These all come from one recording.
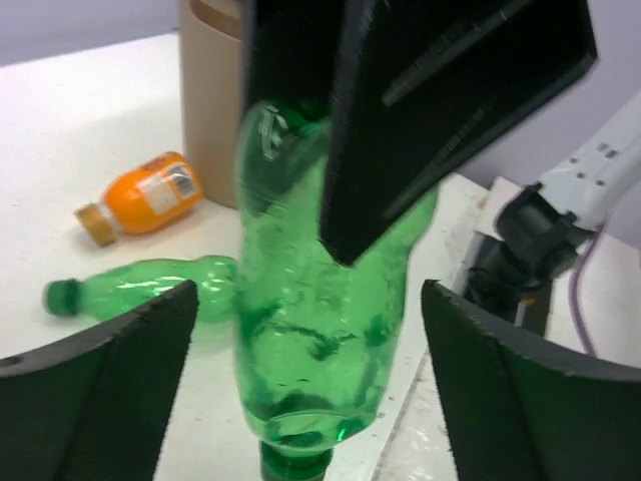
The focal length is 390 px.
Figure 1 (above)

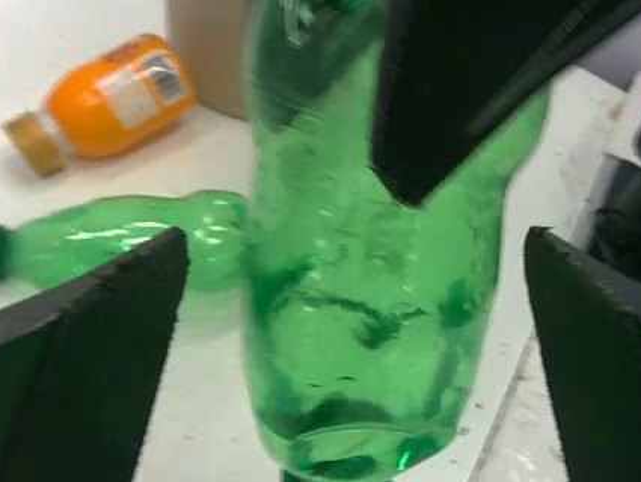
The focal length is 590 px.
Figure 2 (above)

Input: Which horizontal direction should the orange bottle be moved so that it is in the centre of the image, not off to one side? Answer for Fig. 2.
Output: Right
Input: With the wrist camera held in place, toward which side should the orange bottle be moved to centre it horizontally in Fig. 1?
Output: Right
